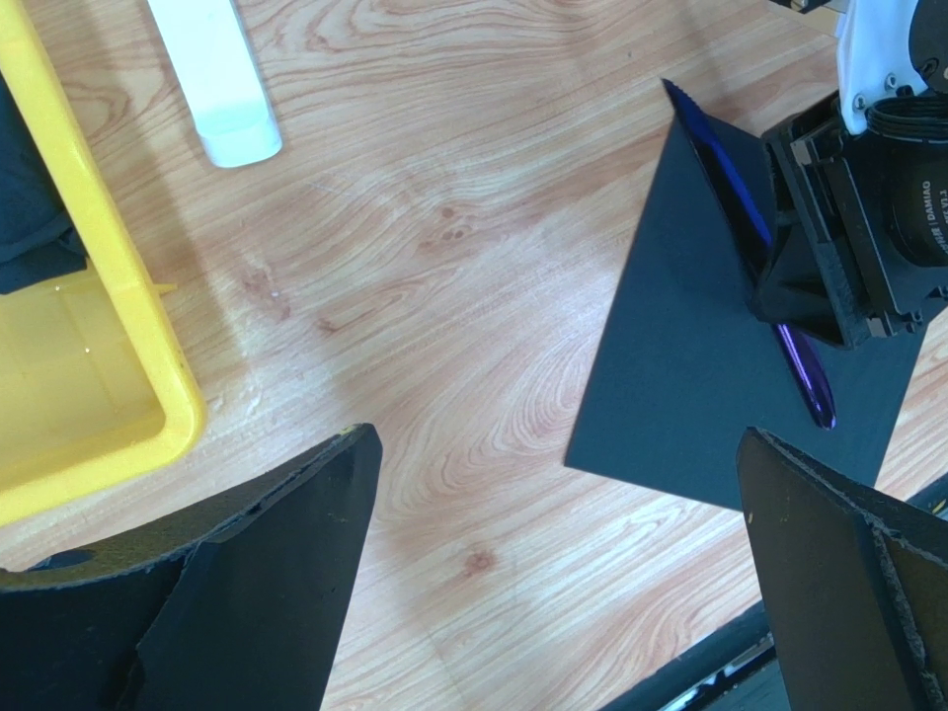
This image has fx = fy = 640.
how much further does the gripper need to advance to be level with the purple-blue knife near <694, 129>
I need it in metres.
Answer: The purple-blue knife near <694, 129>: 0.227m.
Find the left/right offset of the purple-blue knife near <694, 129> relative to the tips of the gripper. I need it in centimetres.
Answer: Estimate: 6.9cm right.
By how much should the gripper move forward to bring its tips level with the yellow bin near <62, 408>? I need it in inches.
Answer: 3.0in from the fingertips.
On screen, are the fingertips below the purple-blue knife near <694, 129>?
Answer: Yes.
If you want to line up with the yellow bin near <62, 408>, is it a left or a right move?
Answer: For the yellow bin near <62, 408>, it's left.
